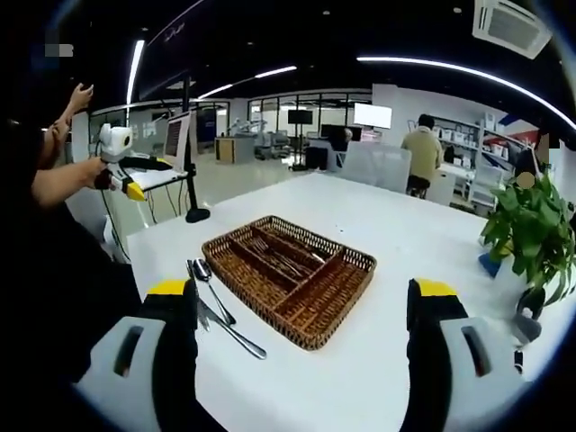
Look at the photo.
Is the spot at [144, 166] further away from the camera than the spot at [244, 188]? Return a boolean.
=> false
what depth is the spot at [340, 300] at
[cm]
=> 33.8
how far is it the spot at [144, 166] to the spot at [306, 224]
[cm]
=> 52.6
